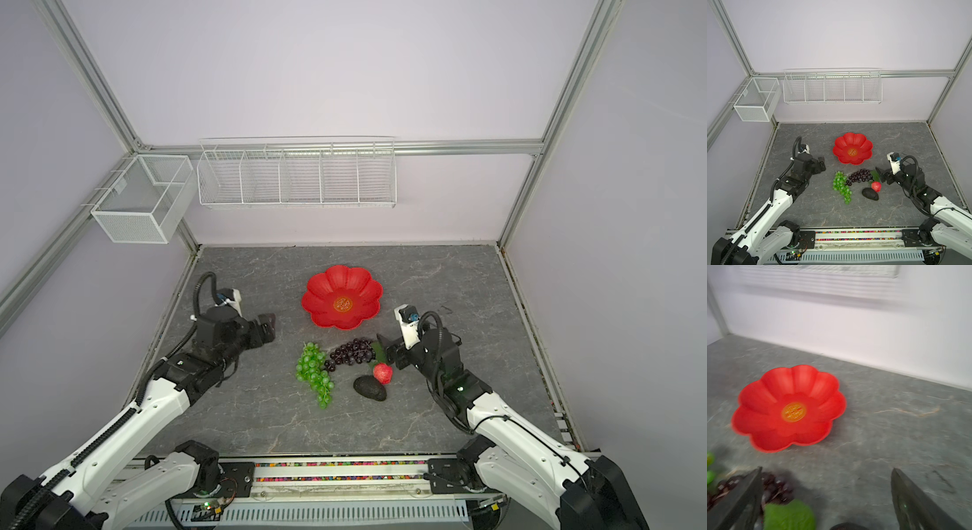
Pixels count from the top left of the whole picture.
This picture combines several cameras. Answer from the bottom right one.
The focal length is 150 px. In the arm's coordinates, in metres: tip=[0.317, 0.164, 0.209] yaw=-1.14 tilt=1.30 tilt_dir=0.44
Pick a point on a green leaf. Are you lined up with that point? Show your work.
Green leaf: pixel (789, 515)
Spot straight below the gripper: (827, 529)
Gap right in the image ~ -0.048 m
Gap up in the image ~ 0.005 m
Image right, in the arm's axes = (cos(yaw), sin(yaw)) = (cos(-1.14), sin(-1.14)) = (0.418, -0.909)
Image up, in the arm's axes = (-sin(yaw), cos(yaw)) = (0.909, 0.418)
Move = gap right * image right + gap up * image up = -0.048 * (0.418, -0.909) + 0.005 * (0.909, 0.418) = (-0.016, 0.046) m
New position = tip + move = (0.317, 0.164) + (-0.016, 0.046) = (0.301, 0.210) m
Distance to move = sqrt((-0.016)**2 + 0.046**2) = 0.049 m
Lined up (within 0.02 m)? 0.049 >= 0.02, so no
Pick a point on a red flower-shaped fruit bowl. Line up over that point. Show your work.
Red flower-shaped fruit bowl: pixel (773, 394)
Spot straight below the gripper: (827, 529)
Gap right in the image ~ -0.145 m
Gap up in the image ~ 0.265 m
Image right, in the arm's axes = (cos(yaw), sin(yaw)) = (cos(-1.14), sin(-1.14)) = (0.418, -0.909)
Image up, in the arm's axes = (-sin(yaw), cos(yaw)) = (0.909, 0.418)
Move = gap right * image right + gap up * image up = -0.145 * (0.418, -0.909) + 0.265 * (0.909, 0.418) = (0.180, 0.243) m
New position = tip + move = (0.317, 0.164) + (0.180, 0.243) = (0.497, 0.407) m
Distance to move = sqrt(0.180**2 + 0.243**2) = 0.302 m
Already lined up (within 0.02 m)? 0.302 >= 0.02, so no
